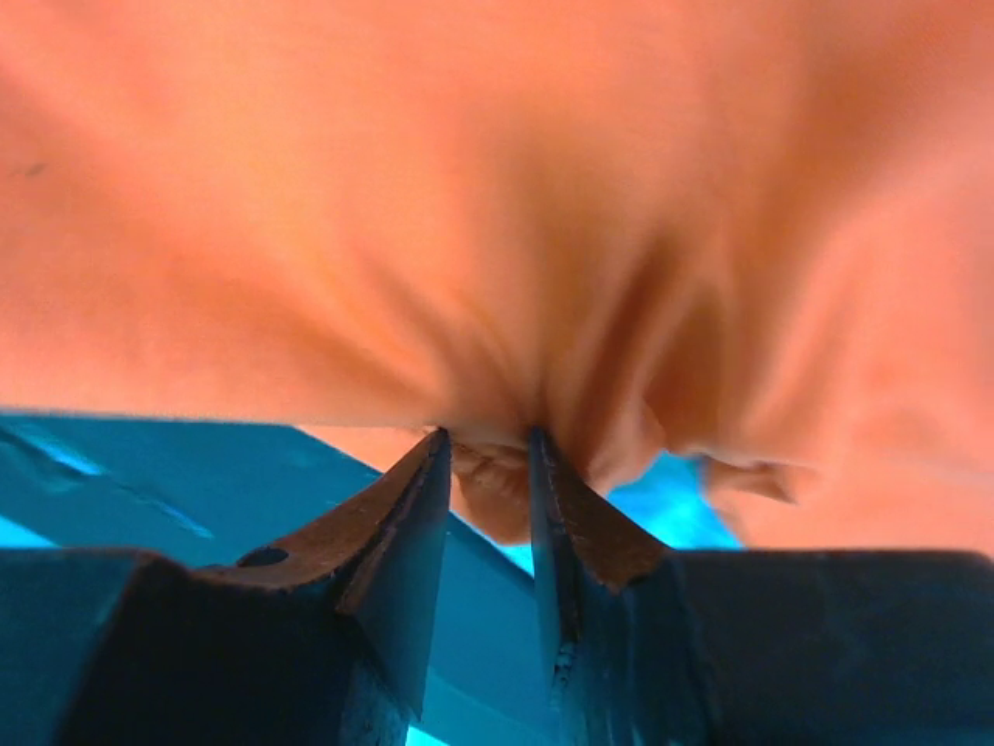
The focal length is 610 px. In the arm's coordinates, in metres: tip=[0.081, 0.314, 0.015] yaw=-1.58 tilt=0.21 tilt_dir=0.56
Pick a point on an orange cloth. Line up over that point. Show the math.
Orange cloth: at (640, 229)
Where the gripper would land: (487, 446)
Gap right in the picture ≈ 0.029 m
Gap up in the picture ≈ 0.058 m
Picture right, in the arm's axes = (cos(yaw), sin(yaw)) = (cos(-1.58), sin(-1.58)) = (-0.009, -1.000)
Picture up, in the arm's axes = (-sin(yaw), cos(yaw)) = (1.000, -0.009)
Move = gap right × picture right + gap up × picture up = 0.029 × (-0.009, -1.000) + 0.058 × (1.000, -0.009) = (0.058, -0.030) m
New position = tip + move = (0.081, 0.314) + (0.058, -0.030) = (0.139, 0.284) m
Distance to move = √(0.058² + (-0.030)²) = 0.065 m
Lined up to begin with (within 0.02 m)? 0.065 ≥ 0.02, so no
